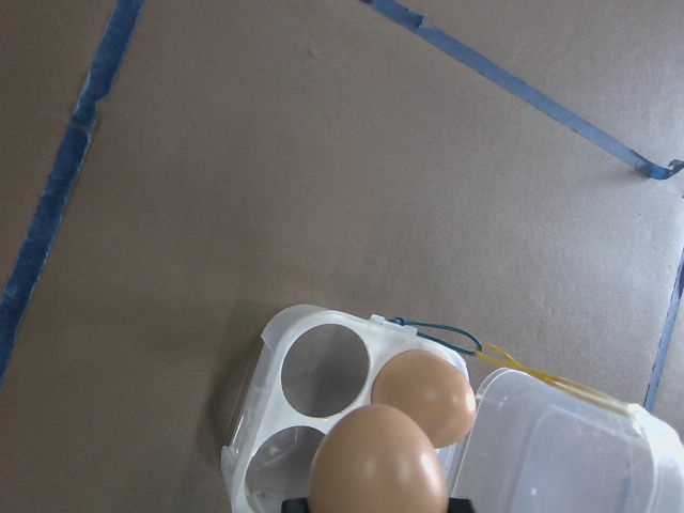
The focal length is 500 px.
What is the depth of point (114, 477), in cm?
21.3
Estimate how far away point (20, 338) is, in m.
0.20
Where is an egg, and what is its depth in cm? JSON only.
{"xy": [376, 464], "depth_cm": 15.5}
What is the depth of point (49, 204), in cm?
19.8
